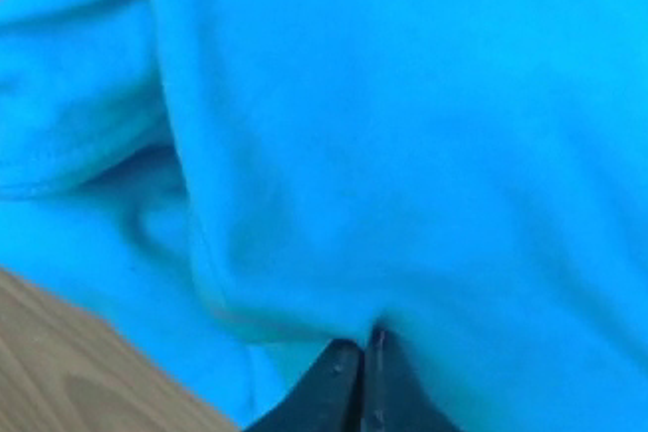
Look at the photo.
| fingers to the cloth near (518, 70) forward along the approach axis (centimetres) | 3.4 |
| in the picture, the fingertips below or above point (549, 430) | above |
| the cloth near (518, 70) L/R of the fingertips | right |
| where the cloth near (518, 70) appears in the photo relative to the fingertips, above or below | above |
